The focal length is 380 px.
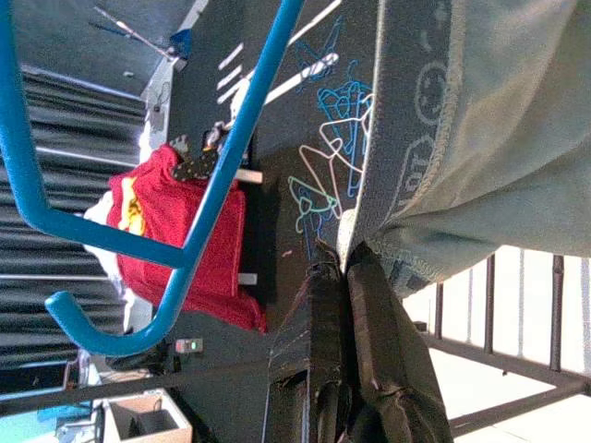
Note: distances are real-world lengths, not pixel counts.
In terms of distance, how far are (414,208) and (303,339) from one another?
57mm

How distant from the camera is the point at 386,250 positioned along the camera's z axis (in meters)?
0.116

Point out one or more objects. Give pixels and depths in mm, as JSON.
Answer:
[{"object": "printed waistband", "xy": [416, 139], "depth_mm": 84}]

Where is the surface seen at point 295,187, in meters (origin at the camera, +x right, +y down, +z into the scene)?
(-0.011, -0.128, 1.404)

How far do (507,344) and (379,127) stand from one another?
841mm

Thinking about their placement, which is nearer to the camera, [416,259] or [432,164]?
[432,164]

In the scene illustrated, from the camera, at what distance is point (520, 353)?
0.742 metres

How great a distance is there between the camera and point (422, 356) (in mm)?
67

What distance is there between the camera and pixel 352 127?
1.185m

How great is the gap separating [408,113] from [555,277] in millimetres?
771

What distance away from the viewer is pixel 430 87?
8.3 cm

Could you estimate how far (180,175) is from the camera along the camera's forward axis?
122.0 cm

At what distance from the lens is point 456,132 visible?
0.090 metres

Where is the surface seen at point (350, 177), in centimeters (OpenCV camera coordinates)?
(16.1, -13.8, 117.0)

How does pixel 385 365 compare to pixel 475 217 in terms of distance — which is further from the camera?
pixel 475 217

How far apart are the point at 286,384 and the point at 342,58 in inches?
52.94

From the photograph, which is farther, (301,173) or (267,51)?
(301,173)

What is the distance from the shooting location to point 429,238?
0.120 m
